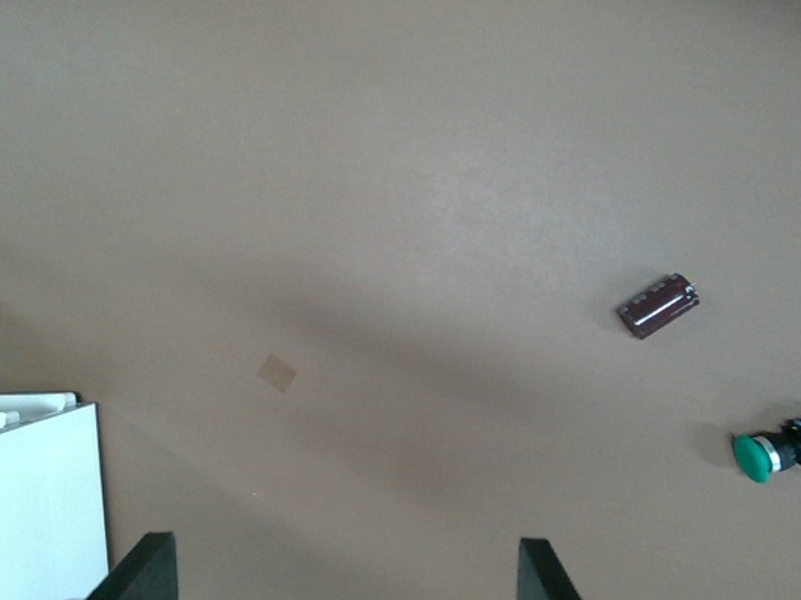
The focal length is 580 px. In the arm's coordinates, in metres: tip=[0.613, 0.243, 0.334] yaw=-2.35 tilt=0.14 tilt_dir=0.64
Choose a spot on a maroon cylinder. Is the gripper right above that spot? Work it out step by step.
Maroon cylinder: at (669, 298)
Spot straight below the gripper: (431, 370)
Gap right in the picture ≈ 0.183 m
Gap up in the picture ≈ 0.060 m
Picture right, in the arm's axes = (cos(yaw), sin(yaw)) = (cos(-2.35), sin(-2.35)) = (-0.703, -0.711)
Picture up, in the arm's axes = (-sin(yaw), cos(yaw)) = (0.711, -0.703)
Move = gap right × picture right + gap up × picture up = 0.183 × (-0.703, -0.711) + 0.060 × (0.711, -0.703) = (-0.086, -0.172) m
Target = tip + move = (0.613, 0.243) + (-0.086, -0.172) = (0.527, 0.071) m
Length of the move = √((-0.086)² + (-0.172)²) = 0.192 m
Lined up (within 0.02 m)? 0.192 ≥ 0.02, so no
